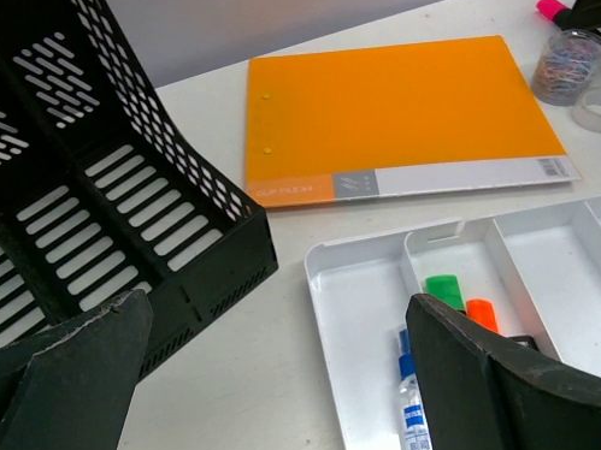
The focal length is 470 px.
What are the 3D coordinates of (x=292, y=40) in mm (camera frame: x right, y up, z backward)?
(-11, 238, -621)

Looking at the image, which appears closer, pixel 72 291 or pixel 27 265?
pixel 27 265

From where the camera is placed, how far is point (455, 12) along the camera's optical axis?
0.634m

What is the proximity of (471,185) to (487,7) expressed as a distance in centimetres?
32.2

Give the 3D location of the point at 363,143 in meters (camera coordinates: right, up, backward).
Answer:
(0.065, 0.084, -0.496)

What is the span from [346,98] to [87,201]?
301 millimetres

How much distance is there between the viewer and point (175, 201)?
18.75 inches

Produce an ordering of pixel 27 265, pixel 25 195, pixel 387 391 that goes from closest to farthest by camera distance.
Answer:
pixel 387 391 < pixel 27 265 < pixel 25 195

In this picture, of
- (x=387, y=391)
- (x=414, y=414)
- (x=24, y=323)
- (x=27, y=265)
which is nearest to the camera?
(x=414, y=414)

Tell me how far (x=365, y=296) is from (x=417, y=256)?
0.197ft

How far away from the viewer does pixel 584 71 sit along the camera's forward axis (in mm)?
488

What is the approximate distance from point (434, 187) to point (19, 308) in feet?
1.300

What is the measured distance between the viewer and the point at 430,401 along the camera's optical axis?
0.407ft

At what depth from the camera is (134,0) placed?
0.513 m

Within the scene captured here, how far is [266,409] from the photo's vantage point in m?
0.353

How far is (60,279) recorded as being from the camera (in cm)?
43.0

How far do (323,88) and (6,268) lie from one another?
38.3 cm

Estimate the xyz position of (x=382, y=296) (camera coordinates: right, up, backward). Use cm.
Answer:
(6.9, -6.1, -39.9)

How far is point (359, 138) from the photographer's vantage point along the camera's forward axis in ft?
1.645

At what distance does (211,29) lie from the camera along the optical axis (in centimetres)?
57.1

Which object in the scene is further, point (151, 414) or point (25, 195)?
point (25, 195)

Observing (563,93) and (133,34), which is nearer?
(563,93)

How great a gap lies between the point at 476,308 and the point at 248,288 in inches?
7.33
